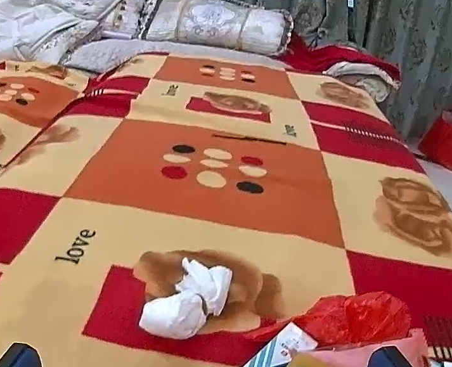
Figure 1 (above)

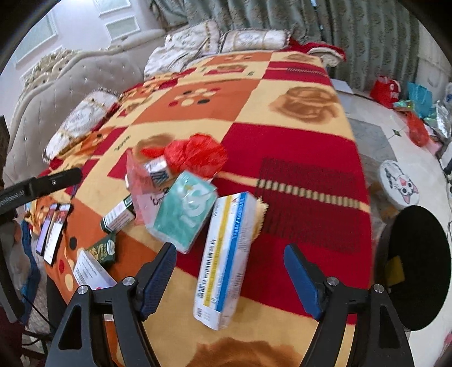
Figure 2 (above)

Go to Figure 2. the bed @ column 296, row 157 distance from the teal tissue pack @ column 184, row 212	17.0cm.
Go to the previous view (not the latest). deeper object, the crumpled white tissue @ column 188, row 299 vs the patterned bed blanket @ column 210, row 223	The patterned bed blanket.
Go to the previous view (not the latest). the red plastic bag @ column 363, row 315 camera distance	27.0cm.
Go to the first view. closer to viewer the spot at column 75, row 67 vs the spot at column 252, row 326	The spot at column 252, row 326.
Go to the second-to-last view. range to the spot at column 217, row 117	70.7cm.
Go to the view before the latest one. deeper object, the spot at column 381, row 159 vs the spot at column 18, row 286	The spot at column 381, row 159.
